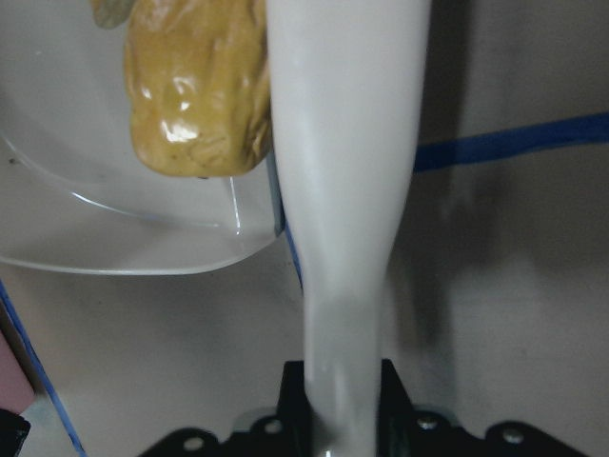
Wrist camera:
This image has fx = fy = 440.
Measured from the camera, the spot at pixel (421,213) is 18 centimeters away.
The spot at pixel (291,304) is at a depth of 22 centimeters.
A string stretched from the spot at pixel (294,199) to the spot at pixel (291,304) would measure 11 centimeters.
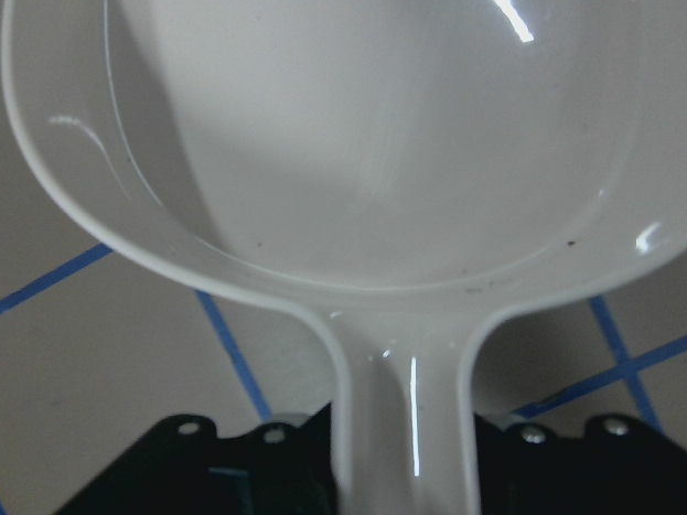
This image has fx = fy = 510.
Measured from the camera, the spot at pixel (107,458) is 38 centimeters away.
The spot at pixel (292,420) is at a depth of 12 centimeters.
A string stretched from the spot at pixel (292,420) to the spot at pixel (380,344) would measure 3 centimeters.
